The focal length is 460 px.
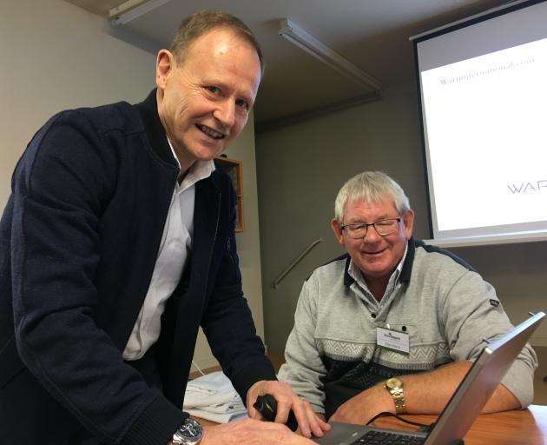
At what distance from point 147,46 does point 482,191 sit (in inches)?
98.8

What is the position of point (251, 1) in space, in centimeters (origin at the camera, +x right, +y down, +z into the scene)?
(-14, -136, 285)

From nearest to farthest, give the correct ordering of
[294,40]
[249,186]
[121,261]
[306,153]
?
[121,261] < [294,40] < [249,186] < [306,153]

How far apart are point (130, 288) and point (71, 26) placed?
8.41 feet

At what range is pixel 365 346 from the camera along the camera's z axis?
1391mm

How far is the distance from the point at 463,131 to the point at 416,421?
2.54 meters

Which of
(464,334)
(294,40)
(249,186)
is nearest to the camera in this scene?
(464,334)

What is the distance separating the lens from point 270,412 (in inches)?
34.3

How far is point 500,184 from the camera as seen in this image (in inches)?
116

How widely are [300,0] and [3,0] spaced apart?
168 cm

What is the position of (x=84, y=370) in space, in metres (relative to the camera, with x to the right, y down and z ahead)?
(-0.26, 0.20, 0.63)

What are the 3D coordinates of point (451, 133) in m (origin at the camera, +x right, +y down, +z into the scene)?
(1.21, -0.60, 3.15)

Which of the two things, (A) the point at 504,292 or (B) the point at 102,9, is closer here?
(B) the point at 102,9

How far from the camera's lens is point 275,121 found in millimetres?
4992

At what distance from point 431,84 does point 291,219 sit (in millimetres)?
2060

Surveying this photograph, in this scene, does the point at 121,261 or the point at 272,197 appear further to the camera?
the point at 272,197

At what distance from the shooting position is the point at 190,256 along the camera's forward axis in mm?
1044

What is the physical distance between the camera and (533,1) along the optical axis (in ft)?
9.29

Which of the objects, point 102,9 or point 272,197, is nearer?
point 102,9

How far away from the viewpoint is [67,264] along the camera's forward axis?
667 mm

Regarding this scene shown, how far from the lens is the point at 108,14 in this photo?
2.96 metres

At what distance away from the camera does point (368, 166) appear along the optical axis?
4355 mm

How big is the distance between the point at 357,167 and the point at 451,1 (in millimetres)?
1737
